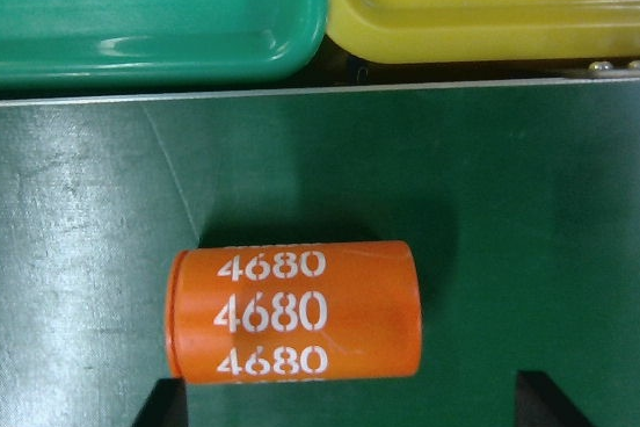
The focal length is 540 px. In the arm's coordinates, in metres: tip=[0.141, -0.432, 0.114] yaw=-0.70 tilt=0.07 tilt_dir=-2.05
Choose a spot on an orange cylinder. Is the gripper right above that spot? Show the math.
Orange cylinder: pixel (308, 312)
Going straight down, the gripper lands at: (343, 363)
Offset right in the picture ≈ -0.011 m
Offset up in the picture ≈ 0.017 m
Picture right, in the arm's axes = (cos(yaw), sin(yaw)) = (cos(-0.70), sin(-0.70)) = (0.765, -0.644)
Picture up, in the arm's axes = (-sin(yaw), cos(yaw)) = (0.644, 0.765)
Move = offset right × picture right + offset up × picture up = -0.011 × (0.765, -0.644) + 0.017 × (0.644, 0.765) = (0.003, 0.020) m
Goal = tip + move = (0.141, -0.432) + (0.003, 0.020) = (0.144, -0.412) m
Length of the move = √(0.003² + 0.020²) = 0.02022 m
Lined up (within 0.02 m)? 0.02022 ≥ 0.02, so no
